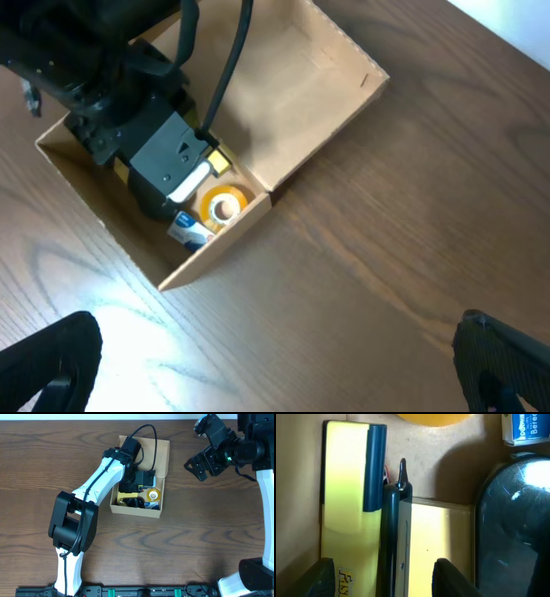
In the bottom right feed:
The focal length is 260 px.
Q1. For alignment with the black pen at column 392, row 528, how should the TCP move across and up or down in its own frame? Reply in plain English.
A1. Lining up the fingers on the black pen at column 392, row 528 means moving them 0.6 centimetres right and 0.5 centimetres up.

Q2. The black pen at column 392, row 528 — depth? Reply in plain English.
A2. The black pen at column 392, row 528 is at a depth of 11.0 centimetres.

